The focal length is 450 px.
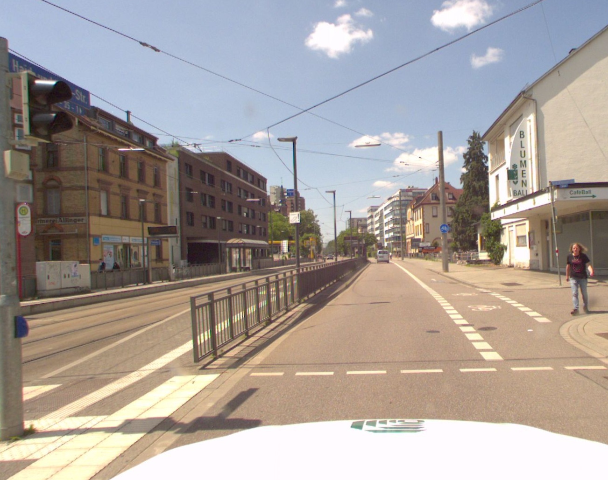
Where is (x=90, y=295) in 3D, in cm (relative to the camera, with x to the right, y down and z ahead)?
(-802, 216, 1928)

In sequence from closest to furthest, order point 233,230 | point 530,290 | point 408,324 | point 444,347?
point 444,347, point 408,324, point 530,290, point 233,230

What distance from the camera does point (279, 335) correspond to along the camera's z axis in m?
8.38

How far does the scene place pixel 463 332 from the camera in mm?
7741

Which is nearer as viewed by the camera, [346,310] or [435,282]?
[346,310]

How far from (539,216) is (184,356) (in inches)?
861

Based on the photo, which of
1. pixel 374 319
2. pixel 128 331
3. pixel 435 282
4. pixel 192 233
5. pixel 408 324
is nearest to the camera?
pixel 408 324

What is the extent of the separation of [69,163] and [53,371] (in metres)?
36.9

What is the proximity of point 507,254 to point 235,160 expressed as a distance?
54.1 m

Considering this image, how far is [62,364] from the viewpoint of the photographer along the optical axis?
7.83 meters

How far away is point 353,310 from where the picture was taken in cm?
1152

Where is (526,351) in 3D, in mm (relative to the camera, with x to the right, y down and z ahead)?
(3306, 1633, 6212)

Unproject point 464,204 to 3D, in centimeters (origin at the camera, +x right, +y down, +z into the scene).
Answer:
(2073, -455, 5539)

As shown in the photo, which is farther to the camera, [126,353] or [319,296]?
[319,296]

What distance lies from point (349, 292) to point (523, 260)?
14.9 meters

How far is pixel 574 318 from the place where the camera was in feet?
27.6

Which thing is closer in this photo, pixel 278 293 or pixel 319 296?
pixel 278 293

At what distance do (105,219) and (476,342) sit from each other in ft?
130

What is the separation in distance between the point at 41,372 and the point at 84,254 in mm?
34884

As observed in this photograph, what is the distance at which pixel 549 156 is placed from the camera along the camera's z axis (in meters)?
23.0

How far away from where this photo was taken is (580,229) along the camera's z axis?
59.3 ft

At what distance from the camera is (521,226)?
26203 millimetres

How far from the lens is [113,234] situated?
4277cm
